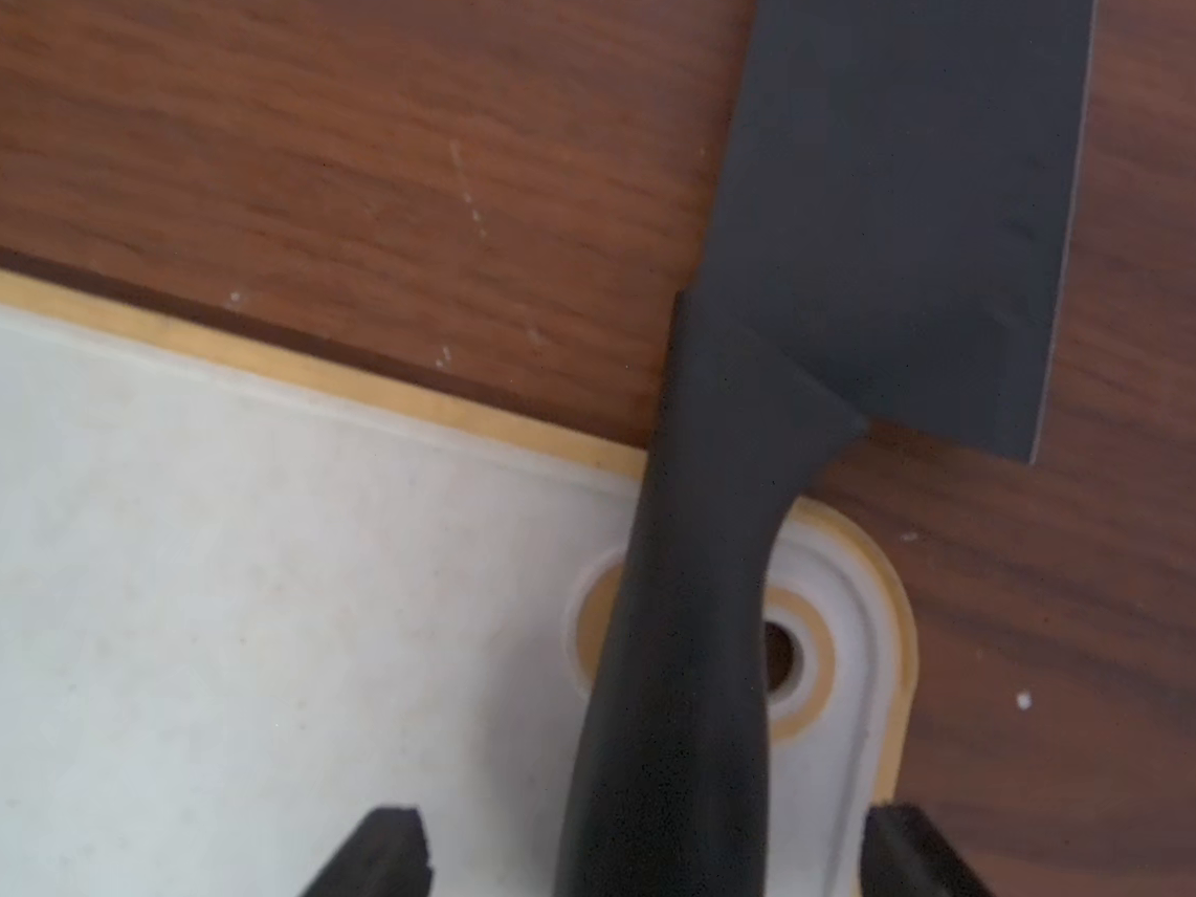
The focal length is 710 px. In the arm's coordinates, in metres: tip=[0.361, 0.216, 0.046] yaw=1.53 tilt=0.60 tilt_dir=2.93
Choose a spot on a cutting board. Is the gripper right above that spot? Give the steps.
Cutting board: pixel (64, 592)
Spot straight below the gripper: (606, 789)
Gap right in the picture ≈ -0.086 m
Gap up in the picture ≈ 0.027 m
Picture right, in the arm's axes = (cos(yaw), sin(yaw)) = (cos(1.53), sin(1.53)) = (0.041, 0.999)
Picture up, in the arm's axes = (-sin(yaw), cos(yaw)) = (-0.999, 0.041)
Move = gap right × picture right + gap up × picture up = -0.086 × (0.041, 0.999) + 0.027 × (-0.999, 0.041) = (-0.030, -0.085) m
New position = tip + move = (0.361, 0.216) + (-0.030, -0.085) = (0.331, 0.131) m
Distance to move = √((-0.030)² + (-0.085)²) = 0.090 m
Lined up (within 0.02 m)? 0.090 ≥ 0.02, so no
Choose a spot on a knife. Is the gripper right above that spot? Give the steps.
Knife: pixel (867, 300)
Spot straight below the gripper: (606, 789)
Gap right in the picture ≈ 0.049 m
Gap up in the picture ≈ 0.076 m
Picture right, in the arm's axes = (cos(yaw), sin(yaw)) = (cos(1.53), sin(1.53)) = (0.041, 0.999)
Picture up, in the arm's axes = (-sin(yaw), cos(yaw)) = (-0.999, 0.041)
Move = gap right × picture right + gap up × picture up = 0.049 × (0.041, 0.999) + 0.076 × (-0.999, 0.041) = (-0.074, 0.052) m
New position = tip + move = (0.361, 0.216) + (-0.074, 0.052) = (0.287, 0.268) m
Distance to move = √((-0.074)² + 0.052²) = 0.090 m
Lined up (within 0.02 m)? 0.090 ≥ 0.02, so no
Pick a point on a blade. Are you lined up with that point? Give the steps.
Blade: pixel (902, 155)
Spot straight below the gripper: (606, 789)
Gap right in the picture ≈ 0.056 m
Gap up in the picture ≈ 0.102 m
Picture right, in the arm's axes = (cos(yaw), sin(yaw)) = (cos(1.53), sin(1.53)) = (0.041, 0.999)
Picture up, in the arm's axes = (-sin(yaw), cos(yaw)) = (-0.999, 0.041)
Move = gap right × picture right + gap up × picture up = 0.056 × (0.041, 0.999) + 0.102 × (-0.999, 0.041) = (-0.100, 0.060) m
New position = tip + move = (0.361, 0.216) + (-0.100, 0.060) = (0.261, 0.276) m
Distance to move = √((-0.100)² + 0.060²) = 0.117 m
Lined up (within 0.02 m)? 0.117 ≥ 0.02, so no
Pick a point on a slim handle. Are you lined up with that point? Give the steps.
Slim handle: pixel (665, 815)
Spot straight below the gripper: (606, 789)
Gap right in the picture ≈ 0.008 m
Gap up in the picture ≈ -0.003 m
Picture right, in the arm's axes = (cos(yaw), sin(yaw)) = (cos(1.53), sin(1.53)) = (0.041, 0.999)
Picture up, in the arm's axes = (-sin(yaw), cos(yaw)) = (-0.999, 0.041)
Move = gap right × picture right + gap up × picture up = 0.008 × (0.041, 0.999) + (-0.003) × (-0.999, 0.041) = (0.003, 0.008) m
New position = tip + move = (0.361, 0.216) + (0.003, 0.008) = (0.364, 0.224) m
Distance to move = √(0.003² + 0.008²) = 0.009 m
Lined up (within 0.02 m)? 0.009 < 0.02, so yes
